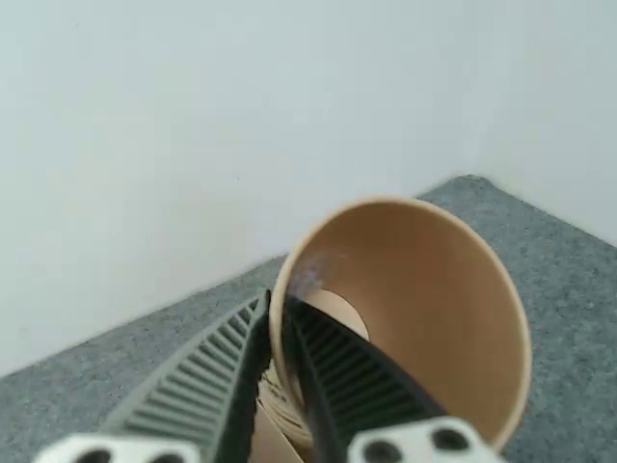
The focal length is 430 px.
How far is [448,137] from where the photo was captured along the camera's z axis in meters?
0.670

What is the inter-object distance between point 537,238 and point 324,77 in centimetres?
36.4

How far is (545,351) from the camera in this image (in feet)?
1.464

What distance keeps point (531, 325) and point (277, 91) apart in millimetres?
370

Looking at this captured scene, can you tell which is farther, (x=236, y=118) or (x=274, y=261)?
(x=274, y=261)

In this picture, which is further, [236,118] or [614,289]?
[614,289]

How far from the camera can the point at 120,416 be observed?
0.083 metres

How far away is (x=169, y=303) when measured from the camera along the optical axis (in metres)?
0.500

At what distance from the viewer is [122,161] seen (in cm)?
39.8

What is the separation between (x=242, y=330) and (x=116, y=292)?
0.392 meters

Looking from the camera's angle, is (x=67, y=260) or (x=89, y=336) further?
(x=89, y=336)

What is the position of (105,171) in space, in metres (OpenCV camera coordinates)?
(-0.181, -0.055, 0.393)

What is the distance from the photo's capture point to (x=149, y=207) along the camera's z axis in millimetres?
434

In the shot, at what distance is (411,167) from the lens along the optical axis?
65.0 centimetres

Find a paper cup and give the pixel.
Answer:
[425,298]

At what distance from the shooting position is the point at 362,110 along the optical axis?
1.770 ft

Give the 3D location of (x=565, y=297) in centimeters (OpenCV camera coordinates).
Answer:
(30.0, 7.6, 50.8)

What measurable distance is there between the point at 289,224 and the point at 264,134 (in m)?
0.131
